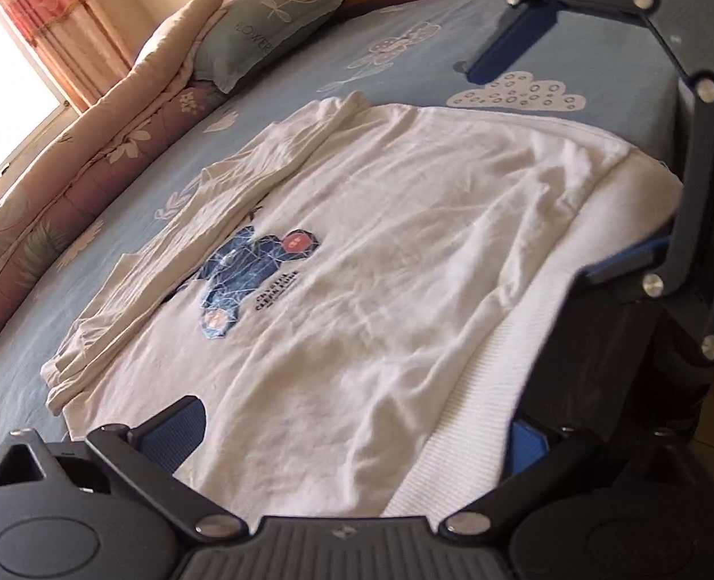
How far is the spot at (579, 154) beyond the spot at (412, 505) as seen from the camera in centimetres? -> 9.2 cm.
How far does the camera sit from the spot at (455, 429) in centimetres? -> 14.4 cm.
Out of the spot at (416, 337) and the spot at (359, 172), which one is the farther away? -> The spot at (359, 172).
